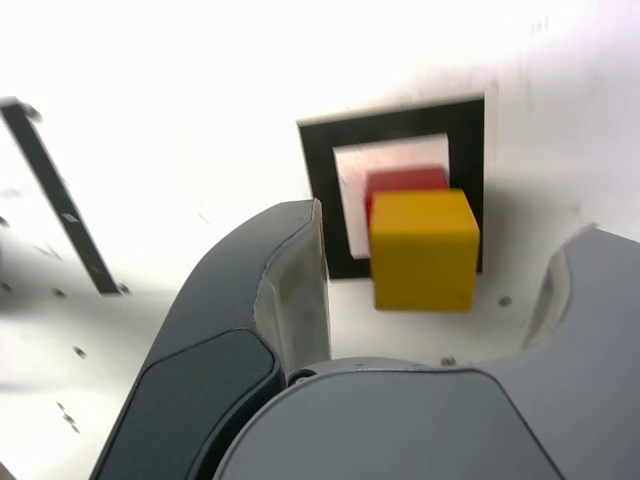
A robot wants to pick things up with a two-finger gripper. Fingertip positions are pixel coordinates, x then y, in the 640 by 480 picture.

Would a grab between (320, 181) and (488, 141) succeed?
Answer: No

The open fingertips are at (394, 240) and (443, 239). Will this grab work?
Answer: No

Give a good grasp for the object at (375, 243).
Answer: [[352, 242], [490, 237]]

